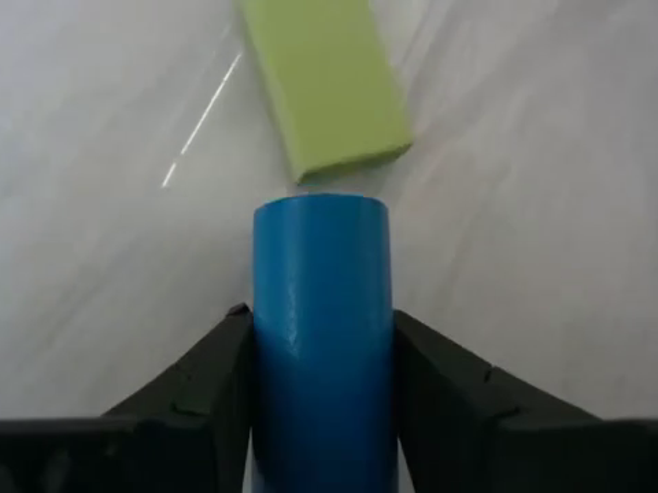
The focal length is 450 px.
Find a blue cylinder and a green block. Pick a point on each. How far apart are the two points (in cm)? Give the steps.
Blue cylinder: at (322, 344), depth ~ 8.2 cm
Green block: at (325, 81), depth ~ 11.0 cm
Offset in the image plane ~ 5.9 cm
Depth offset = 11.0 - 8.2 = 2.8 cm
Straight-line distance = sqrt(offset in the image plane**2 + depth offset**2) = sqrt(5.9**2 + 2.8**2) = 6.5 cm
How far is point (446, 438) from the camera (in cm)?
7.0
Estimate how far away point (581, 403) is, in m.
0.124
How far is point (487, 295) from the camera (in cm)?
12.5
